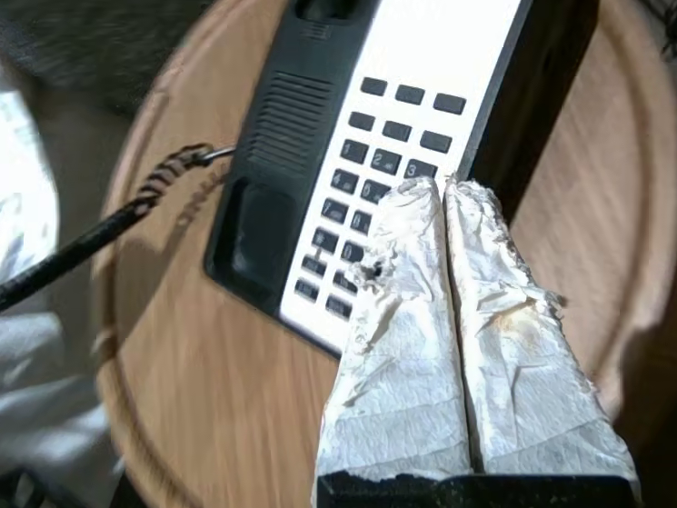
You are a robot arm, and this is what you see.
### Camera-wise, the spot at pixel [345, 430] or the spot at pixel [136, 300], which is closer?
the spot at pixel [345, 430]

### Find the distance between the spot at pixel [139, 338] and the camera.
414mm

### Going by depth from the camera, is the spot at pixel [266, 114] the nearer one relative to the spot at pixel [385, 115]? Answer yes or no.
no

